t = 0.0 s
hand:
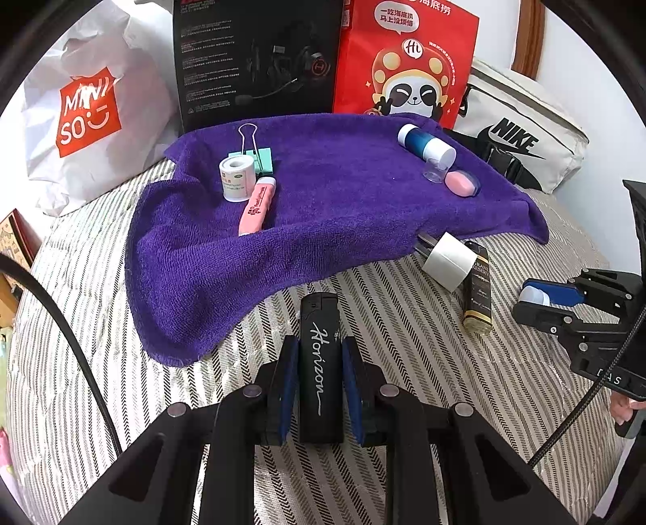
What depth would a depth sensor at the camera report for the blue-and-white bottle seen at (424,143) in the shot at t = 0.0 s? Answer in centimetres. 24.7
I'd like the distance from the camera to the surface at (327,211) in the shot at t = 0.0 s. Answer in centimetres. 18.7
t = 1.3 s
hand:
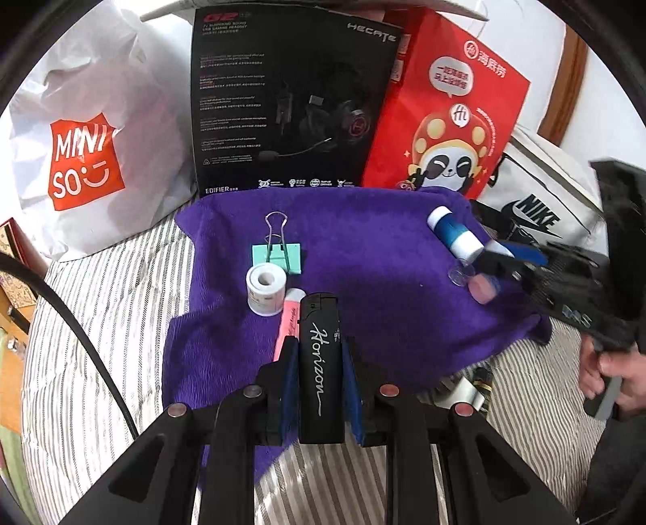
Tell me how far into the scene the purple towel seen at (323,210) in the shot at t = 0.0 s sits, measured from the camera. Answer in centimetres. 18.7
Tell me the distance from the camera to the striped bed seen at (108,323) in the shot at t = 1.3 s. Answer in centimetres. 15.8
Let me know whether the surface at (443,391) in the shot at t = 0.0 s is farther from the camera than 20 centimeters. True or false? False
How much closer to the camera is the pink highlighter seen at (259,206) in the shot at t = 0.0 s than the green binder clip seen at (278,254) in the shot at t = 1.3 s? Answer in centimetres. 4.2
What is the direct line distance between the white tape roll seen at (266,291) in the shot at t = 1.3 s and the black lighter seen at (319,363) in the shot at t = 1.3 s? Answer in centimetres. 7.4
